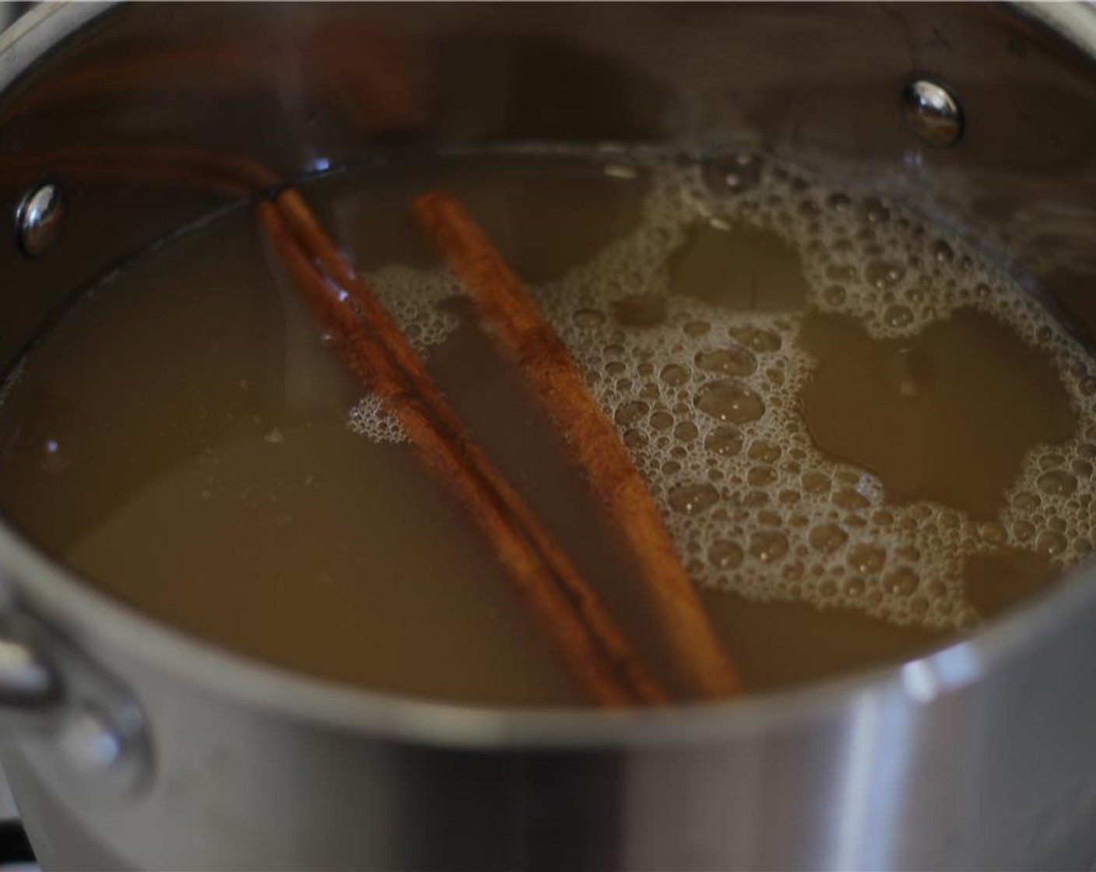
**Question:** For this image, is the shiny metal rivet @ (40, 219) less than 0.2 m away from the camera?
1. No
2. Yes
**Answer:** 1

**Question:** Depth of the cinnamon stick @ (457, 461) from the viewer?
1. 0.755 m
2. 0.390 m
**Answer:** 2

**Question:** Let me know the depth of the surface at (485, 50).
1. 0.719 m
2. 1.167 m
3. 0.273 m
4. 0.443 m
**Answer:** 4

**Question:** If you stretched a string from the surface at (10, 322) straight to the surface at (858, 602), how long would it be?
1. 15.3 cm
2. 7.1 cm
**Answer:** 1

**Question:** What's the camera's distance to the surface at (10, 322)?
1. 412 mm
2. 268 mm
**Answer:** 1

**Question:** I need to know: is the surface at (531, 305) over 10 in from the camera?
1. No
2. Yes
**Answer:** 2

